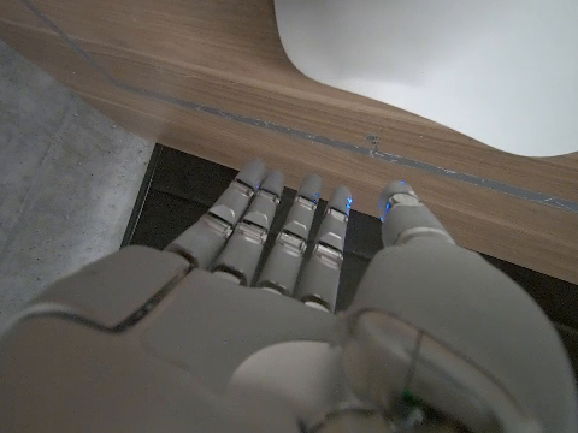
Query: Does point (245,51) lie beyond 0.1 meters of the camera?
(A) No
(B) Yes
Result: (B) Yes
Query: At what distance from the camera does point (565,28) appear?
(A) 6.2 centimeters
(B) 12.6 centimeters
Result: (B) 12.6 centimeters
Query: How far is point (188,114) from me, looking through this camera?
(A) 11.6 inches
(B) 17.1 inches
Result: (B) 17.1 inches
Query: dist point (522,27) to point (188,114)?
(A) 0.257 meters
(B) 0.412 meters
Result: (B) 0.412 meters
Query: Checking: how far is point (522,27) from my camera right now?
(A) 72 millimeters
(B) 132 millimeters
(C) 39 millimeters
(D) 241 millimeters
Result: (B) 132 millimeters
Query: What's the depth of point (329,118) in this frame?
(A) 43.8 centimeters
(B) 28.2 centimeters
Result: (B) 28.2 centimeters
